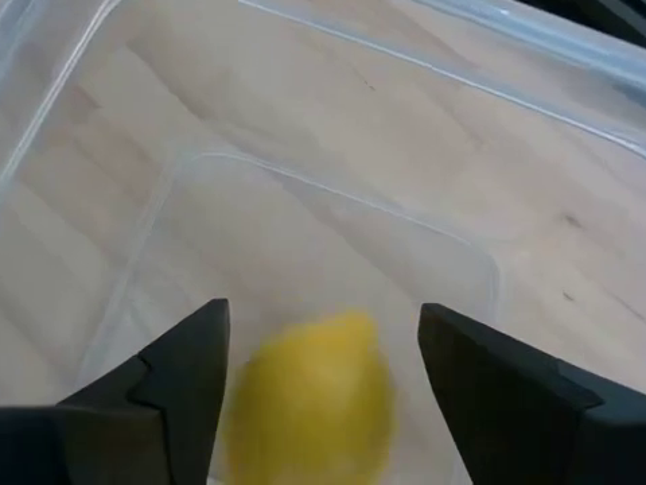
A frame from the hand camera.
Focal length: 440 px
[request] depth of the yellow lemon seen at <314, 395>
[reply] About 0.129 metres.
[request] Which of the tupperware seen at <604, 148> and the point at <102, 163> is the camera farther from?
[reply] The tupperware seen at <604, 148>.
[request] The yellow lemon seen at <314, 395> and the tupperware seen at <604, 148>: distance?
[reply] About 0.153 metres.
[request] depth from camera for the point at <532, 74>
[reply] About 0.192 metres.
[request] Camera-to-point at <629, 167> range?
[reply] About 0.186 metres.
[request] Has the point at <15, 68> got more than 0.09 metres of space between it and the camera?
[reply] Yes.
